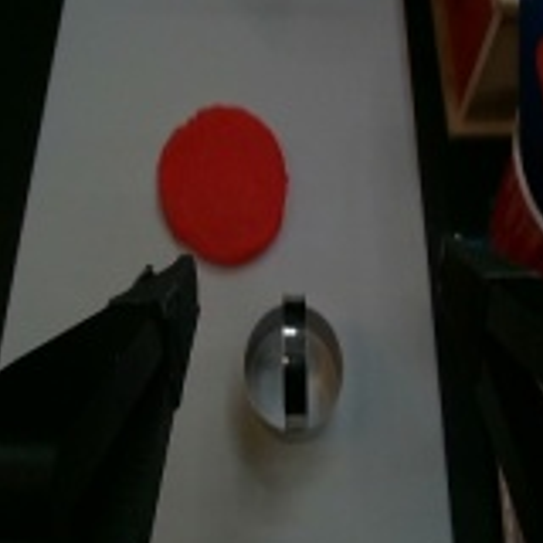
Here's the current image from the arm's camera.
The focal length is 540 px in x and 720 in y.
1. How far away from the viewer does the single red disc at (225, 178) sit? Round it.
36 cm
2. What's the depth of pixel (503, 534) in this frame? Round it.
30 cm
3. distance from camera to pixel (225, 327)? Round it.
34 cm
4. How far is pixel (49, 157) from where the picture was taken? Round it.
37 cm
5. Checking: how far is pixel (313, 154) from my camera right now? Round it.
37 cm
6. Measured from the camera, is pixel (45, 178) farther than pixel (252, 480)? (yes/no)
Yes
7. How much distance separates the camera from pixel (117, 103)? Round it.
38 cm
